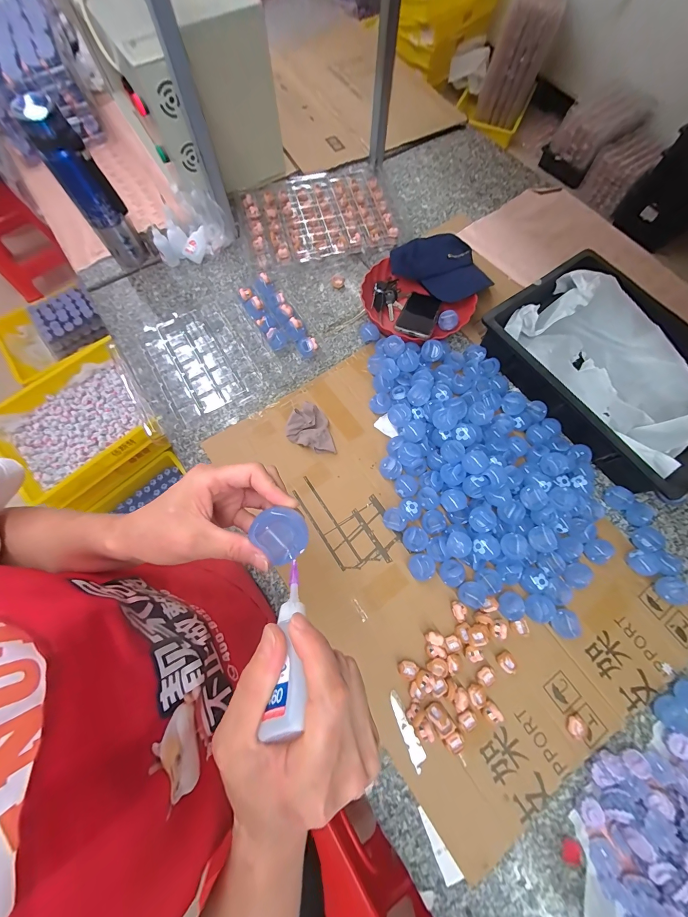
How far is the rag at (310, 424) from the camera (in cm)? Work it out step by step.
Edges: (311, 402), (311, 449)
Actual size ~ 9.1 cm
Size in pixels = 449 - 402 = 47 px
Focal length ~ 320 px
Depth = focal length * actual size / size in pixels = 320 * 9.1 / 47 = 62.0 cm
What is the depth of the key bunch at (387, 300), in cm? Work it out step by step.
Edges: (391, 279), (391, 321)
Actual size ~ 9.8 cm
Size in pixels = 321 - 279 = 42 px
Depth = focal length * actual size / size in pixels = 320 * 9.8 / 42 = 74.7 cm
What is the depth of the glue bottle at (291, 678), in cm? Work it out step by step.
Edges: (296, 562), (264, 743)
Actual size ~ 10.6 cm
Size in pixels = sqrt((296 - 264)**2 + (743 - 562)**2) = 184 px
Depth = focal length * actual size / size in pixels = 320 * 10.6 / 184 = 18.4 cm
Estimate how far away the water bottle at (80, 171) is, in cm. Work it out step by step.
Edges: (22, 93), (143, 265)
Actual size ~ 42.8 cm
Size in pixels = sqrt((143 - 22)**2 + (265 - 93)**2) = 210 px
Depth = focal length * actual size / size in pixels = 320 * 42.8 / 210 = 65.2 cm
